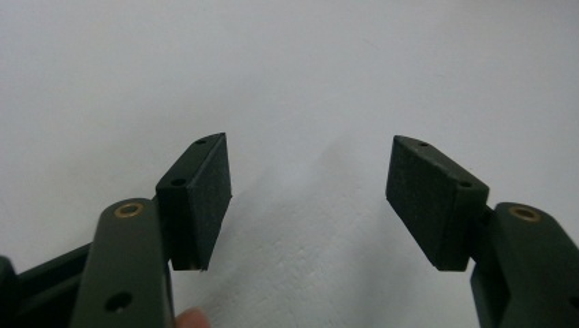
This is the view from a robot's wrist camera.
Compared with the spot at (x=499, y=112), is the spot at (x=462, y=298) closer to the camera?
yes
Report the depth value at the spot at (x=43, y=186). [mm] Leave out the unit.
120
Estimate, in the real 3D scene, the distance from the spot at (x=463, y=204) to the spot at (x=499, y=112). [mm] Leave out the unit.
117
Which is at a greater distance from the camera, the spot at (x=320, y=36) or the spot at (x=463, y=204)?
spot at (x=320, y=36)
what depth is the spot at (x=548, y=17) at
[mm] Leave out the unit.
200
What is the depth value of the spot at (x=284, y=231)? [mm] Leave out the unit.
119
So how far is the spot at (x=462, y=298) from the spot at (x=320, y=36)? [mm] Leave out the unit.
148
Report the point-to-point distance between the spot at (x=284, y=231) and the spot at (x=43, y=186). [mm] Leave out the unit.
100
